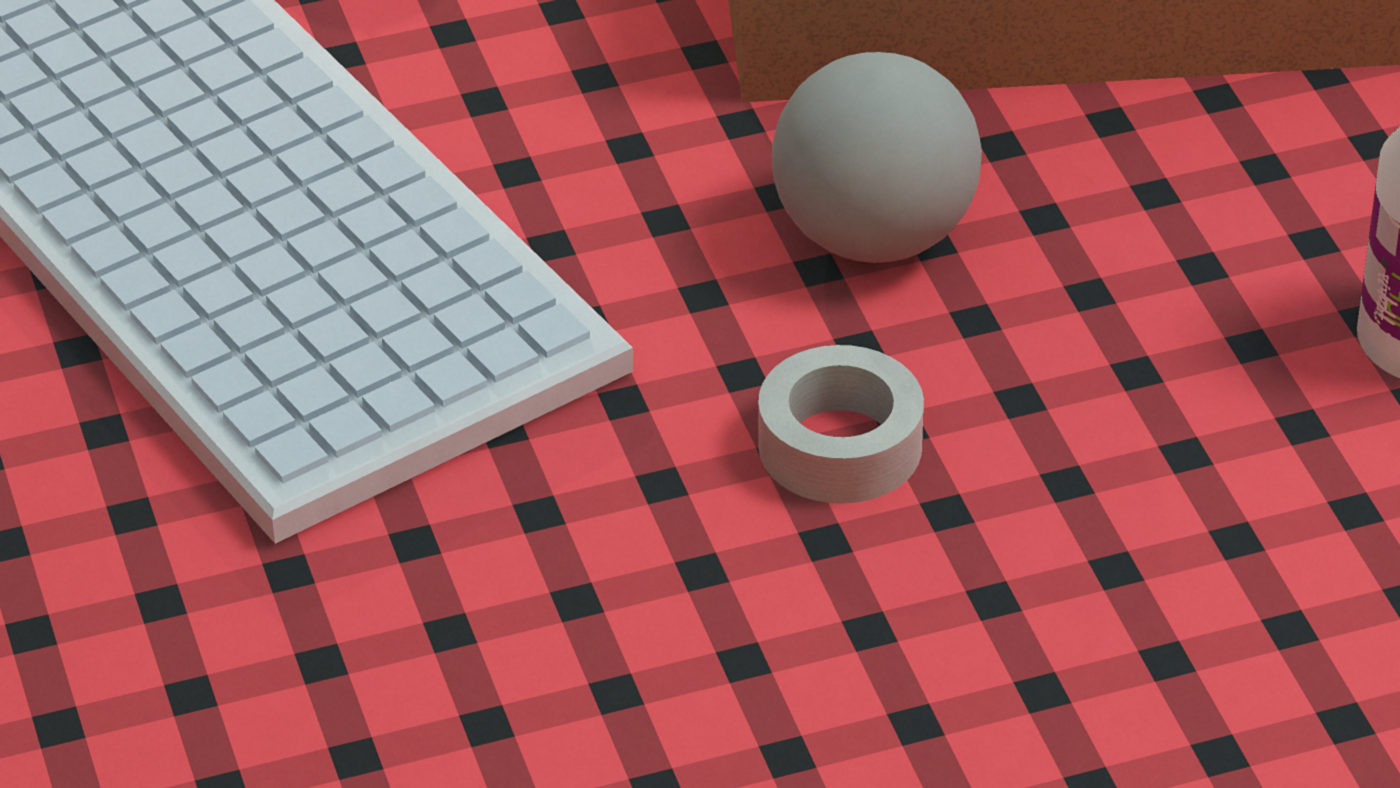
How far is the ball near x=876, y=157 from me, looking through this camera? Use feet.
4.3 ft
Under 2 ft from the camera, point x=651, y=27? (yes/no)
no
How far does the camera sit from the keyboard near x=274, y=252? Use feet.
4.4 ft
